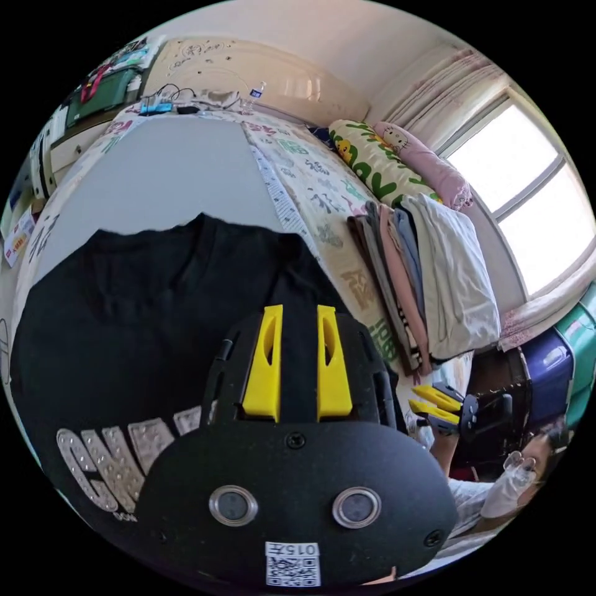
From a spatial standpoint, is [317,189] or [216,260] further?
[317,189]

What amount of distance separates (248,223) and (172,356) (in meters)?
0.226

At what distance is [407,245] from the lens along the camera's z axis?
32.0cm

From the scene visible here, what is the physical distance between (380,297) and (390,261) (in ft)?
0.268

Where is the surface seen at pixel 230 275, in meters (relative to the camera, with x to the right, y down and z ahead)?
(-0.085, -0.034, 0.198)

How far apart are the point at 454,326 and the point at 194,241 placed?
457 millimetres

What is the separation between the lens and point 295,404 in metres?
0.176

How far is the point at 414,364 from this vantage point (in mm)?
292

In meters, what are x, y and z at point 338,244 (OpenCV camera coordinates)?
(0.083, -0.132, 0.367)

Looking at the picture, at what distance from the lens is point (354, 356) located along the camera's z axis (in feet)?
0.267

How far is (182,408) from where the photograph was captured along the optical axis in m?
0.123

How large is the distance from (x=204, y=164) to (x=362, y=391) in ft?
1.583

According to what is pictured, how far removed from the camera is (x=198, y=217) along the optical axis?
211 millimetres

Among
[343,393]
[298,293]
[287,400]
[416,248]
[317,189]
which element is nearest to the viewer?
[343,393]

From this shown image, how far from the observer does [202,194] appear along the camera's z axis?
24.4 cm

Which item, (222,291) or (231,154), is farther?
(231,154)

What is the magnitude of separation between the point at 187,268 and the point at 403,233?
0.397 m

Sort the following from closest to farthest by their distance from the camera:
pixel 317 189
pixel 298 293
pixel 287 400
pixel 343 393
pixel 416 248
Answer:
pixel 343 393
pixel 287 400
pixel 298 293
pixel 416 248
pixel 317 189

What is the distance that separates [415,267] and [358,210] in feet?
1.054

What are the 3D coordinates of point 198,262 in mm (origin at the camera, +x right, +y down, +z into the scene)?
(-122, -49, 185)

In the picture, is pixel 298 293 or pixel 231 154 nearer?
pixel 298 293

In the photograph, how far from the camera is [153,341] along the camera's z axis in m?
0.132

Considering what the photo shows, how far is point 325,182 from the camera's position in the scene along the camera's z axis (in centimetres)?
52.1
